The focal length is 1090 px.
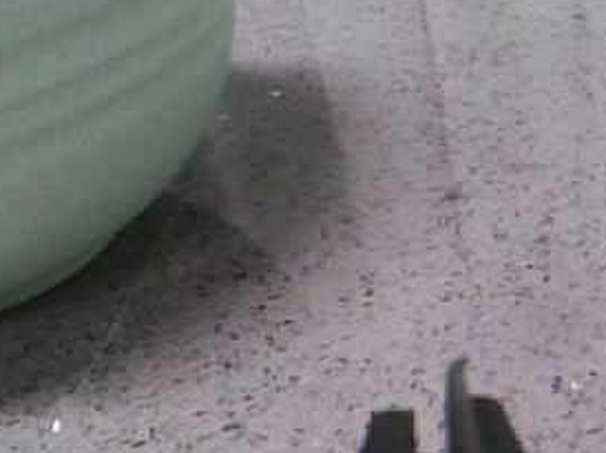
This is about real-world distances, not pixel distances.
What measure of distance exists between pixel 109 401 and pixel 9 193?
0.054 metres

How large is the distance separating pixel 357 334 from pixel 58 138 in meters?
0.083

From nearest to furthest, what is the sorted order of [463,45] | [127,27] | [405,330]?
[127,27]
[405,330]
[463,45]

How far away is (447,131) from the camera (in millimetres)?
347

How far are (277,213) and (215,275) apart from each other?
0.109ft

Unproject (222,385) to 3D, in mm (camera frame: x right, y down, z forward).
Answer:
(-18, 37, 258)

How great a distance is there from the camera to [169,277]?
0.995 feet

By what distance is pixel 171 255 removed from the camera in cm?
31.4

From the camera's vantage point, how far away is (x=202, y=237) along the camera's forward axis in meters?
0.319

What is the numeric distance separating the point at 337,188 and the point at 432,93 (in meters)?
0.067

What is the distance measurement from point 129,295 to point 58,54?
88 millimetres

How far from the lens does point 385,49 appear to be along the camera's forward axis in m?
0.418

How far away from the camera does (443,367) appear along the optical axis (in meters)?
0.246

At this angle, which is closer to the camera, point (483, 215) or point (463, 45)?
point (483, 215)

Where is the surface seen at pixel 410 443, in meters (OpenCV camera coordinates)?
(0.010, 0.020, 0.103)

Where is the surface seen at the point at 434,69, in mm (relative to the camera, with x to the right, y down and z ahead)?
(48, -57, 392)

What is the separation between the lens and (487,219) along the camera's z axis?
29.6 centimetres

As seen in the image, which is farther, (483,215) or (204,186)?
(204,186)

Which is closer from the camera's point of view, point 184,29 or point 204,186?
point 184,29

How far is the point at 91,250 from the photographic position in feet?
0.945

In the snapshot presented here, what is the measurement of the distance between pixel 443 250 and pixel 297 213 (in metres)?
0.052

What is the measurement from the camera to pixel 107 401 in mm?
262

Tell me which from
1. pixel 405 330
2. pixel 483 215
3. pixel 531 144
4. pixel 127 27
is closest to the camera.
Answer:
pixel 127 27
